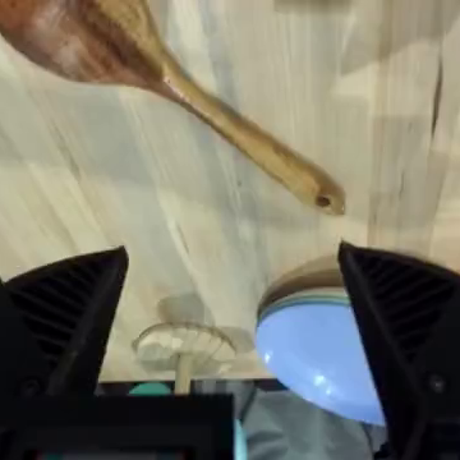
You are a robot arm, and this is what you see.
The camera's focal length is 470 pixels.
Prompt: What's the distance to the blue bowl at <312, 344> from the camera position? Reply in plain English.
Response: Roughly 16.2in.

